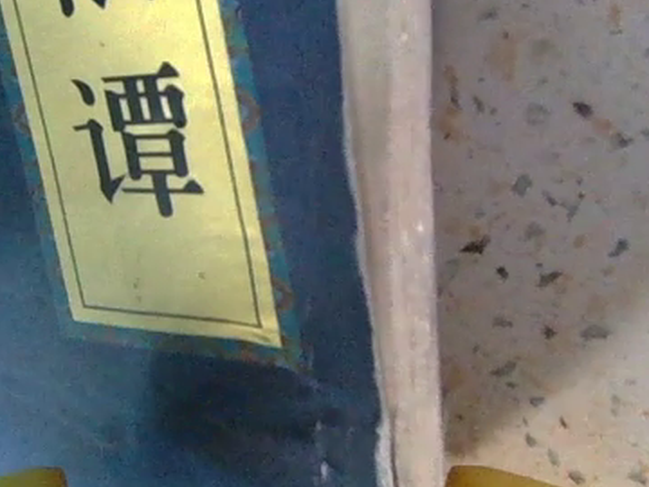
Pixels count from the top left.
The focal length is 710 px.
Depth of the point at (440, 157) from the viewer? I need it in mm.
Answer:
85 millimetres
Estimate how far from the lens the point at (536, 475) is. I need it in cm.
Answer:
9.5 centimetres
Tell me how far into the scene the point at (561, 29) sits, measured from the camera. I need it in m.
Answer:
0.078 metres
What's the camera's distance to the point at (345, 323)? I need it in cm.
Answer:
8.0 centimetres
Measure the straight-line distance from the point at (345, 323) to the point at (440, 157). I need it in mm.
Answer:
23 millimetres
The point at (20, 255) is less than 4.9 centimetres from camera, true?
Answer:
no
